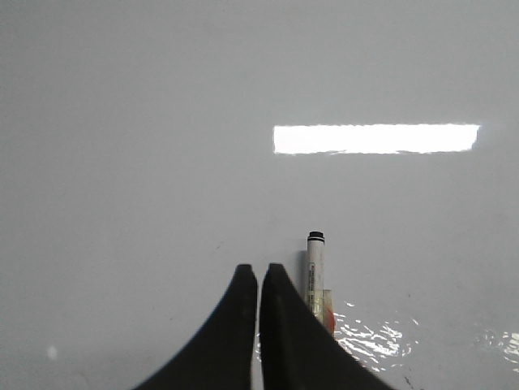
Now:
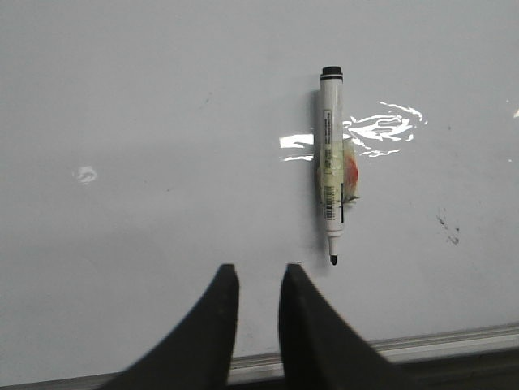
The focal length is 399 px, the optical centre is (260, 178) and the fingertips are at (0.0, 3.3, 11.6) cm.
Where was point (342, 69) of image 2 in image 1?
[324, 235]
